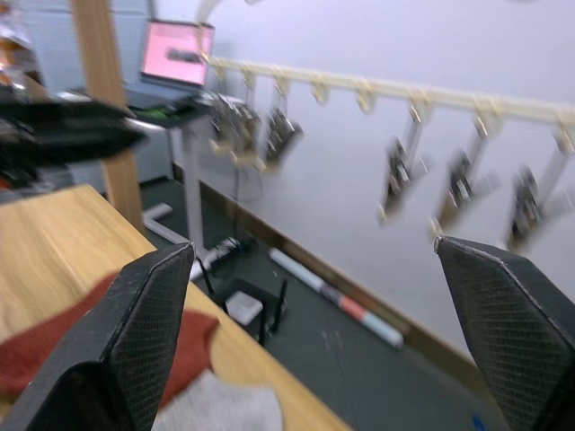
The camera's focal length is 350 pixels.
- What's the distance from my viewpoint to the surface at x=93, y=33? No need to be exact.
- 46 centimeters.
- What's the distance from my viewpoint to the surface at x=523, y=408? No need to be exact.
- 7 centimeters.
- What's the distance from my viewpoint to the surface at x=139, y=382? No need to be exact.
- 7 centimeters.
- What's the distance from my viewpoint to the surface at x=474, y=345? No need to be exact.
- 9 centimeters.
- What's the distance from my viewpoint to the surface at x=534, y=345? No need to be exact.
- 7 centimeters.
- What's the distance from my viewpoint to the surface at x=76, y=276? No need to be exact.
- 42 centimeters.
